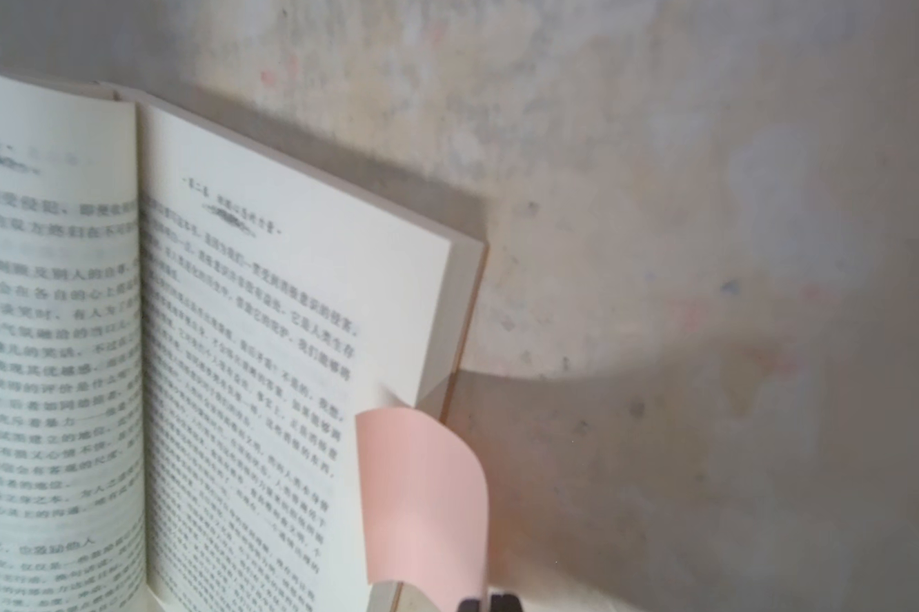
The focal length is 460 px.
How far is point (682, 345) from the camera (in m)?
0.081
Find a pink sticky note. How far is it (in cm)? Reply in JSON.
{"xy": [421, 472], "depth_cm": 10.7}
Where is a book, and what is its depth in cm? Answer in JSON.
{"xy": [136, 308], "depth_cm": 15.7}
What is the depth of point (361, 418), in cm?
11.1
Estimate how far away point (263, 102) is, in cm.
12.6
